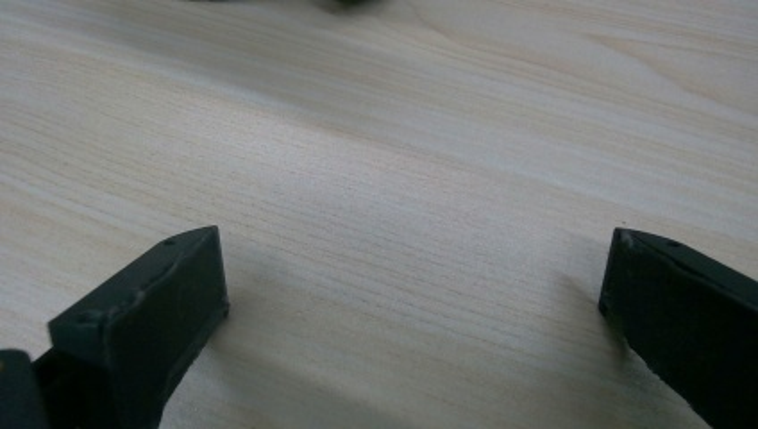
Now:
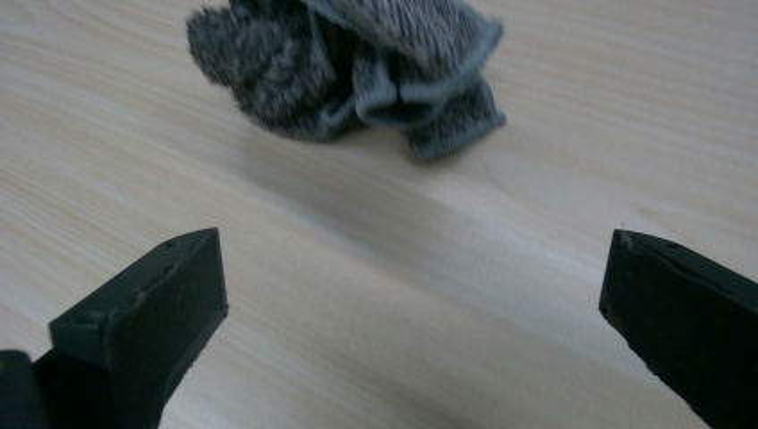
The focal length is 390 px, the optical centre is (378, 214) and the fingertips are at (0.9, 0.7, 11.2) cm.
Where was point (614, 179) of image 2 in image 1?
[562, 11]
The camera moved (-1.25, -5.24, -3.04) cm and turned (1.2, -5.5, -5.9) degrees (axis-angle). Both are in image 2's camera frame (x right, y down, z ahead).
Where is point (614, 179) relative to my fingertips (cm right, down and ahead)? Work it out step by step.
In image 1: (562, 11)
Lens distortion: small
Without the rotation = (562, 11) rotated by (-1.2, 5.5, 5.9) degrees = (629, 33)
Shift in y = 33 - 179 = -146 px
Pixels from centre = 33 - 214 = -181 px
Depth = (focal length * move down - pixels from centre * move ahead) / shift = (390 * (-5.24) - (-181) * (-3.04)) / (-146) = (-2043.6 - 550.24) / (-146) = -2593.84 / (-146) = 17.8 cm
Right of the camera = (x - centre x) * depth / focal length = (614 - 378) * 17.8 / 390 = 10.8 cm
Down from the camera = (y - centre y) * depth / focal length = (179 - 214) * 17.8 / 390 = -1.6 cm
Offset = (right, down, depth) - fingertips = (10.8, -1.6, 17.8) - (0.9, 0.7, 11.2) = (9.9, -2.3, 6.6) cm
Would closing now pinch that exact spot? no
